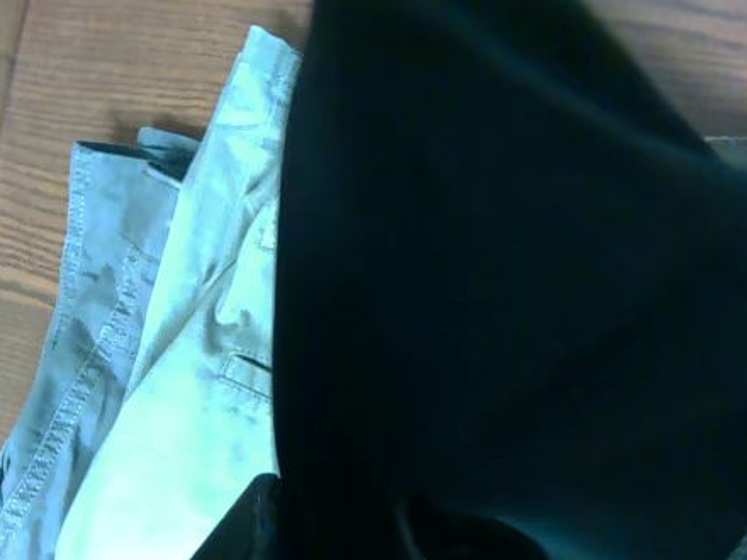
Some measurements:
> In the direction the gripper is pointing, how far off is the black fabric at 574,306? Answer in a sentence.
Along the gripper's pointing direction, the black fabric at 574,306 lies ahead of the fingertips by 15.2cm.
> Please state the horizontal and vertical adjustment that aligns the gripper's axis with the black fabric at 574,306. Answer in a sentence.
Aligning the claw with the black fabric at 574,306 in the end effector's frame takes 10.8cm right and 3.7cm down.
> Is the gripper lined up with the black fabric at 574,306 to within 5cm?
no
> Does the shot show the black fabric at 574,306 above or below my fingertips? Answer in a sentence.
The black fabric at 574,306 appears above the fingertips in the shot.
